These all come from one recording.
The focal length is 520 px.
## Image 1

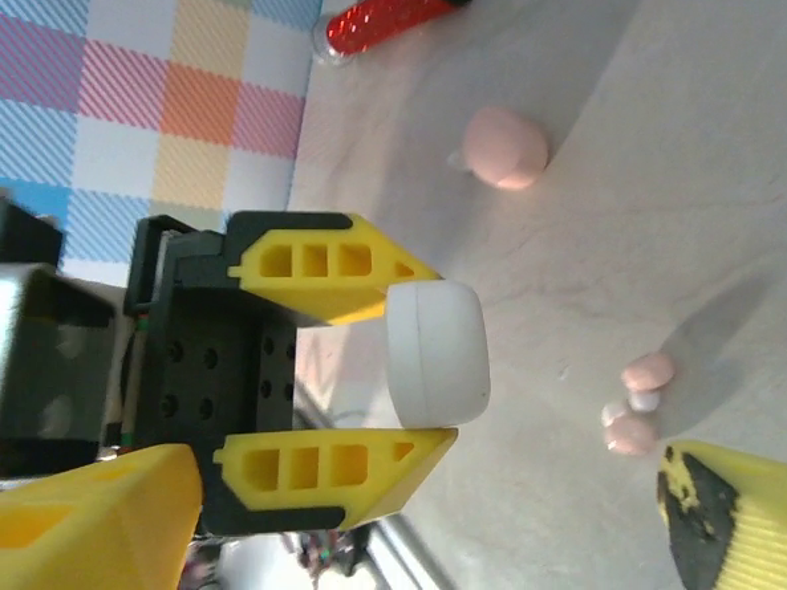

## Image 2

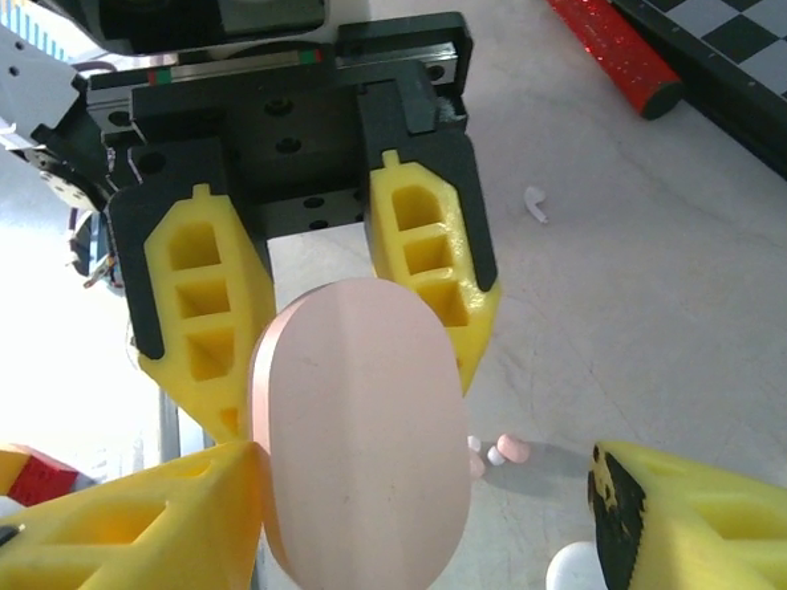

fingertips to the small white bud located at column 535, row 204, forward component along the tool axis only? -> approximately 33.6 cm
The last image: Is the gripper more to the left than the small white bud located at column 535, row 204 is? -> yes
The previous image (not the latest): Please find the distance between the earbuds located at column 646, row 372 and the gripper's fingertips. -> approximately 16.2 cm
